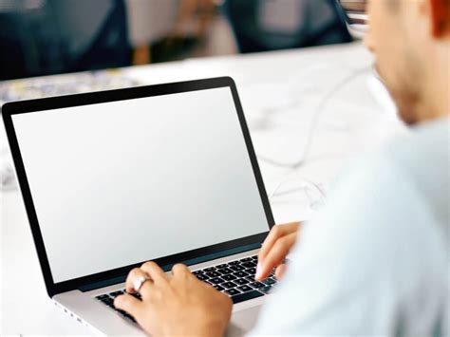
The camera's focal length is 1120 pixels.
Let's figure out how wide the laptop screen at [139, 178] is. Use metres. 0.27 meters
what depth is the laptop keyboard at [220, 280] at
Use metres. 1.33 meters
